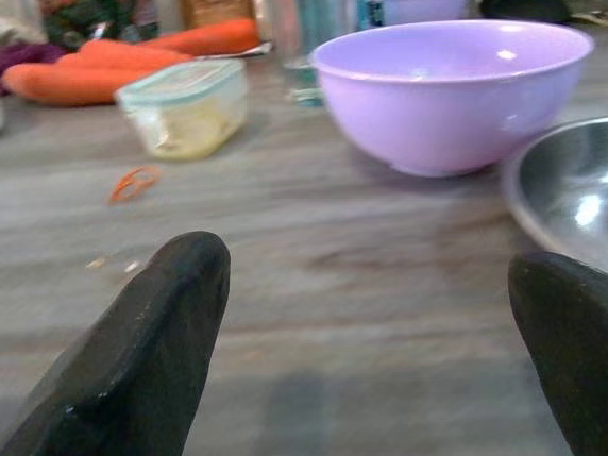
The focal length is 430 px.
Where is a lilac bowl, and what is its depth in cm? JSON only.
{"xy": [452, 89], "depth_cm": 17.3}
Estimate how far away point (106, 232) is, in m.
0.228
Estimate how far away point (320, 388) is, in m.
0.134
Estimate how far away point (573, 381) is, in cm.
7.7
